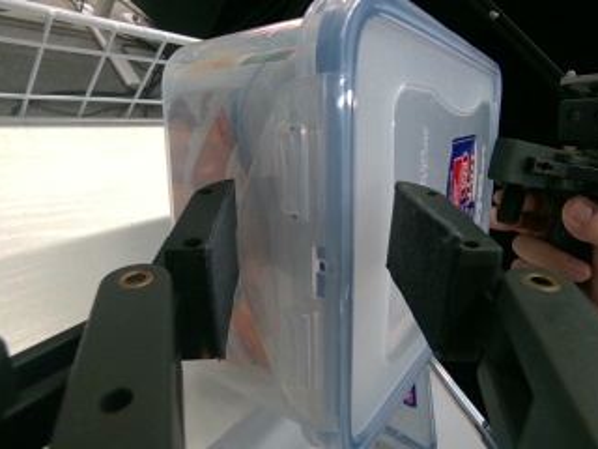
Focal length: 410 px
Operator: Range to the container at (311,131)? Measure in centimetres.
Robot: ~10.5 centimetres
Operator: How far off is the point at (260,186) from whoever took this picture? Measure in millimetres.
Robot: ~130 millimetres
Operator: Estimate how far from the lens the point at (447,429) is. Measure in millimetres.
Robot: ~538 millimetres
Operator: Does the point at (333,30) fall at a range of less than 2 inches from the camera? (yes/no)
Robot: no
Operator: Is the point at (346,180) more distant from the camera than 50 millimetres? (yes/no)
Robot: yes
